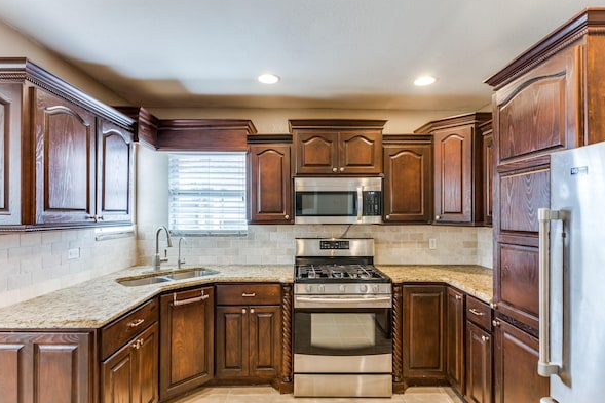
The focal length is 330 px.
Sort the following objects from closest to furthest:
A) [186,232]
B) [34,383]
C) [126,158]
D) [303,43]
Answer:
[34,383], [303,43], [126,158], [186,232]

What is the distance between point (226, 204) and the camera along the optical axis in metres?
3.39

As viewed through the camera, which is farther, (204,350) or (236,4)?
(204,350)

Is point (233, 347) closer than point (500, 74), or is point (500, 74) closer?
point (500, 74)

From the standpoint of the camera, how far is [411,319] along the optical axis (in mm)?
2716

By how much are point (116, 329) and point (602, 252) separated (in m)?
2.23

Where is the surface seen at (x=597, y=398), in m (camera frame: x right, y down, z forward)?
(1.02, 0.68, 1.13)

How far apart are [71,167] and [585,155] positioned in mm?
2497

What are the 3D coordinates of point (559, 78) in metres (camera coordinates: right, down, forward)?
(1.13, -0.54, 1.45)

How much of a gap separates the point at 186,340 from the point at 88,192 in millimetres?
1315

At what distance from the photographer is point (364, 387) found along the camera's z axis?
262 cm

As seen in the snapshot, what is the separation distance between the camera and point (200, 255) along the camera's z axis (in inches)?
131

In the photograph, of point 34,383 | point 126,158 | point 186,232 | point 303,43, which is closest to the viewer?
point 34,383

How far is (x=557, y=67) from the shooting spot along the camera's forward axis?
1.46 m

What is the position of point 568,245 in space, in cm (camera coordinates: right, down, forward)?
(101, 17, 124)

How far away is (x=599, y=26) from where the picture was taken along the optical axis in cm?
133

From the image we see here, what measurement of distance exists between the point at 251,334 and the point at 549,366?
2.04m

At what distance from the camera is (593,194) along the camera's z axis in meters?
1.15

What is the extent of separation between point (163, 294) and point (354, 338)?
1534 mm

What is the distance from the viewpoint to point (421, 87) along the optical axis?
9.47ft

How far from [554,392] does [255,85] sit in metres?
2.74

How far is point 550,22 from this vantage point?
1871 millimetres

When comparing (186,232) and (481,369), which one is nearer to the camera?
(481,369)
